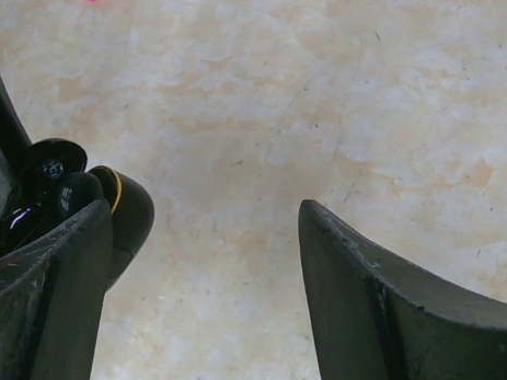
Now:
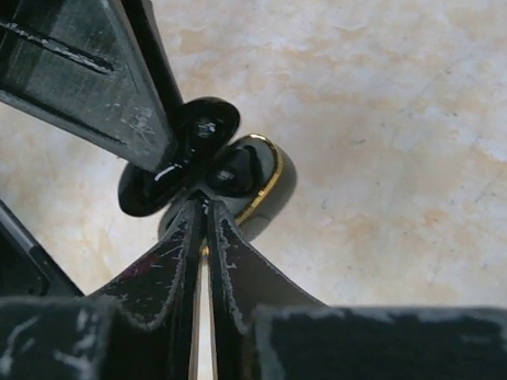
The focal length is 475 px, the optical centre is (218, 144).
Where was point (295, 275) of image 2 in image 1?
[196, 301]
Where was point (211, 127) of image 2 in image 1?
[60, 167]
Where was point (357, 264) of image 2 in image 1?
[252, 278]
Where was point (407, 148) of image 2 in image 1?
[281, 162]
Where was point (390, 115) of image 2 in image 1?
[262, 134]
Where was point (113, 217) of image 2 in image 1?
hidden
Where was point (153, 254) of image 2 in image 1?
on the gripper
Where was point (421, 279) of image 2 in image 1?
hidden
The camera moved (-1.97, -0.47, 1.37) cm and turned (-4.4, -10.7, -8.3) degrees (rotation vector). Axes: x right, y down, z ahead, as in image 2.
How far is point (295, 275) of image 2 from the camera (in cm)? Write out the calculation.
In image 1: (196, 301)
Lens distortion: small
Without the rotation = (196, 301) rotated by (4.4, 10.7, 8.3) degrees = (265, 264)
Shift in x = 265 - 295 = -30 px
Pixels from centre = 265 - 218 = 47 px
Depth = (focal length * move right - pixels from centre * move ahead) / shift = (475 * (-1.97) - 47 * 1.37) / (-30) = (-935.75 - 64.39) / (-30) = -1000.14 / (-30) = 33.3 cm
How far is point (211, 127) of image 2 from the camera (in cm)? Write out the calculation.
In image 1: (60, 167)
Lens distortion: small
Without the rotation = (60, 167) rotated by (4.4, 10.7, 8.3) degrees = (154, 114)
Shift in x = 154 - 211 = -57 px
Pixels from centre = 154 - 218 = -64 px
Depth = (focal length * move right - pixels from centre * move ahead) / shift = (475 * (-1.97) - (-64) * 1.37) / (-57) = (-935.75 - (-87.68)) / (-57) = -848.07 / (-57) = 14.9 cm
